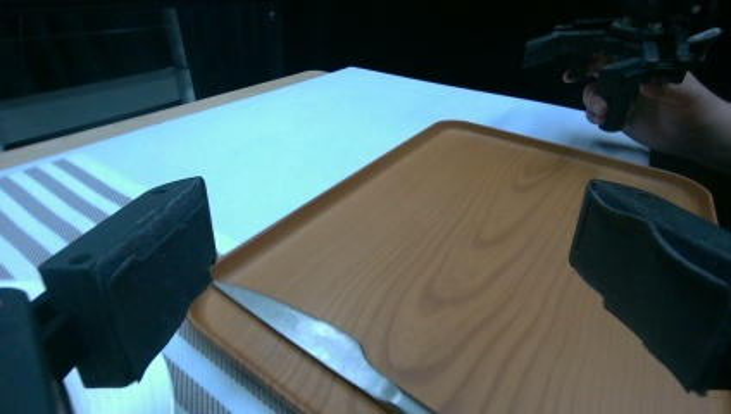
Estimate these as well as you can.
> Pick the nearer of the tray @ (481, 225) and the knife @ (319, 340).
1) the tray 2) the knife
2
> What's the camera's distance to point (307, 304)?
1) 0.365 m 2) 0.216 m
2
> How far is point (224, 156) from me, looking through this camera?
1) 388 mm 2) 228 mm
1
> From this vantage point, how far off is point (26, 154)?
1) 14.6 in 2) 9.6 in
1
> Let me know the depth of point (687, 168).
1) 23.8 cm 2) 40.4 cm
2
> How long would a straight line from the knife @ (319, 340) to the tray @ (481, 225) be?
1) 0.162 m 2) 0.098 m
1
